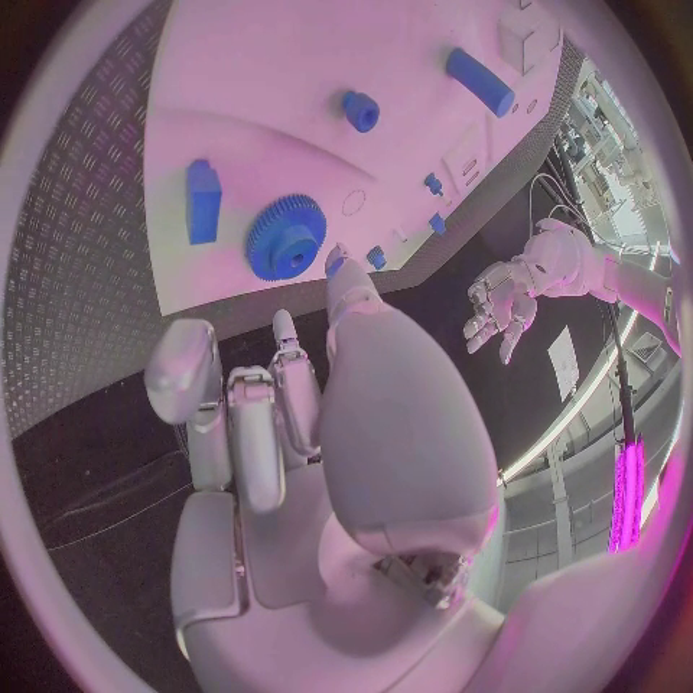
Compute the depth of the spot at pixel (276, 292) in camera coordinates. Answer: 19.3 cm
From the camera's point of view, how much farther is the spot at pixel (435, 279) than the spot at pixel (381, 179)? Answer: 76.1 cm
If you measured from the camera, would the spot at pixel (214, 277) or the spot at pixel (455, 240) be closer? Answer: the spot at pixel (214, 277)
which of the spot at pixel (275, 163) and the spot at pixel (298, 280) does the camera see from farther away Answer: the spot at pixel (298, 280)
Measure the spot at pixel (276, 292) to the spot at pixel (275, 163), straight line. Answer: 12.0 cm
